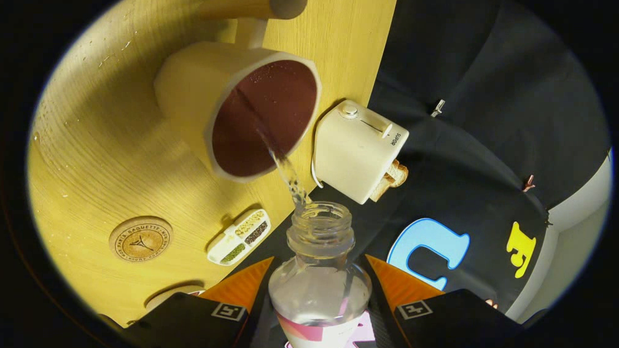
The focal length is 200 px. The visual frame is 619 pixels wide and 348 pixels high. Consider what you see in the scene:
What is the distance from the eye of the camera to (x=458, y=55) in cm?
53.2

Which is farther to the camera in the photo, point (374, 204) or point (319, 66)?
point (374, 204)

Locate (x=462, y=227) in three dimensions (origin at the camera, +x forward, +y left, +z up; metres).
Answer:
(0.558, -0.559, -0.228)

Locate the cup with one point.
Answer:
(244,110)

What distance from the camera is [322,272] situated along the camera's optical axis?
93 mm

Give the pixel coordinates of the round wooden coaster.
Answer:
(140, 239)

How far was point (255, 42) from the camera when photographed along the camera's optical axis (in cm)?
6.8

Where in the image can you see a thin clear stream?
(287, 175)

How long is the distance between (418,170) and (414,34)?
71.3 cm

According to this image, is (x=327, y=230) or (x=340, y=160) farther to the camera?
(x=340, y=160)

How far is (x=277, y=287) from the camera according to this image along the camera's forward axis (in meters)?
0.094

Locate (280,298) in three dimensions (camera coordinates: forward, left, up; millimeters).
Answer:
(89, 17, -77)

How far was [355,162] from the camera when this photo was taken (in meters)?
0.370

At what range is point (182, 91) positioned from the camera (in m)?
0.073

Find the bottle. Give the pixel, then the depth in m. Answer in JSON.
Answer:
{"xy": [321, 276], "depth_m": 0.092}

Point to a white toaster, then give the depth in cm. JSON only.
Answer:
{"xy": [360, 150], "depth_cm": 34.7}

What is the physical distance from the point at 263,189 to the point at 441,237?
59.5 centimetres

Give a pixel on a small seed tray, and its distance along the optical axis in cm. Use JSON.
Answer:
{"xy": [239, 237], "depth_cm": 35.2}

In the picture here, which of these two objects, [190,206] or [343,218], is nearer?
[343,218]

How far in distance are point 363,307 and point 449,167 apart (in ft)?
2.810

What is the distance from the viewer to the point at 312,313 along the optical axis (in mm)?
80

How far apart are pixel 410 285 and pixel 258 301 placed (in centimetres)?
8.2

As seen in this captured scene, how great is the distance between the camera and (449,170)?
0.702 meters
